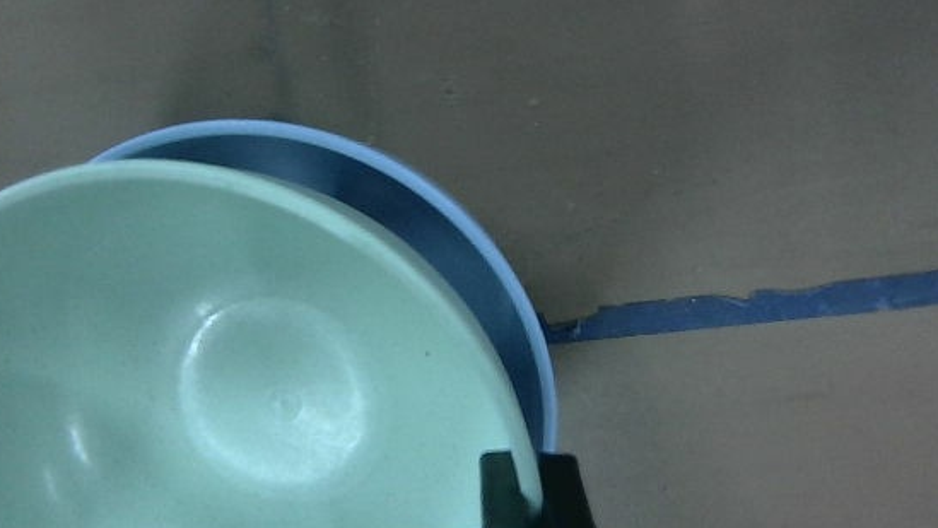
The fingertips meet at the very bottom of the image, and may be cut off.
Prompt: What is the lateral distance, with direction, from the gripper tips to the light blue bowl seen at (357, 175)? Reply in plain English.
Response: Maybe 0.042m left.

Prompt: How far forward until the jaws are level with the light blue bowl seen at (357, 175)? Reply in plain English.
Response: 0.056m more.

